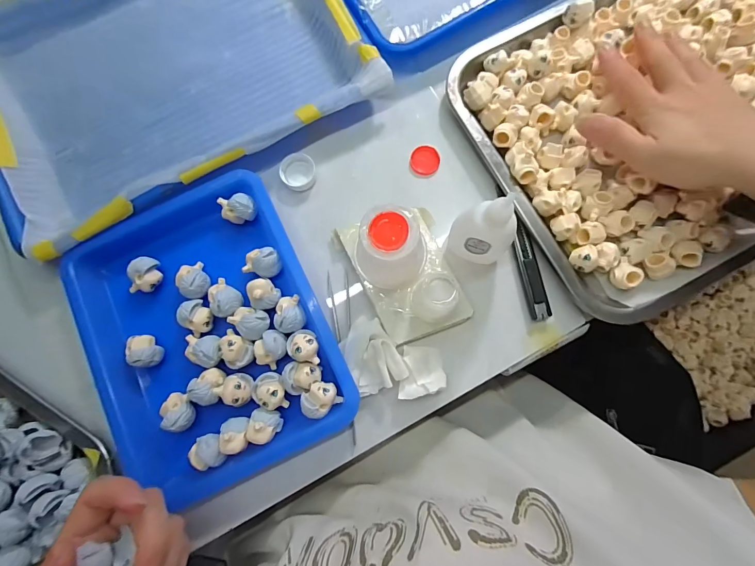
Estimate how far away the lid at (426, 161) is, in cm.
30.7
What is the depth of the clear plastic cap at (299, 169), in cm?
30.8
